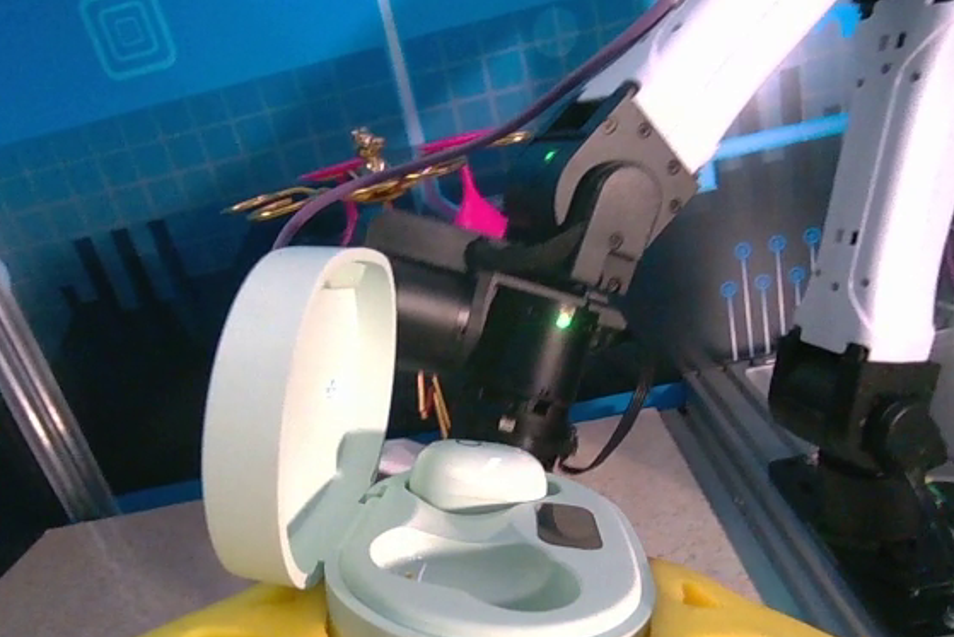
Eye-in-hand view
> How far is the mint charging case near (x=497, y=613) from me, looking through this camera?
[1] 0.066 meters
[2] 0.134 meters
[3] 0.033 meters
1
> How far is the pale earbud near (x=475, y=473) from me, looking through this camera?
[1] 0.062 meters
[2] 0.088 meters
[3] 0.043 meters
2
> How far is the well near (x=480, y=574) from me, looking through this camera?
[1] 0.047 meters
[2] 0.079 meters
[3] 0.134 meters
2
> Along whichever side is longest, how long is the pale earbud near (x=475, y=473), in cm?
1.9 centimeters
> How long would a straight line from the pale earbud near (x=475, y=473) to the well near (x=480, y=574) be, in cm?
1.4 centimeters
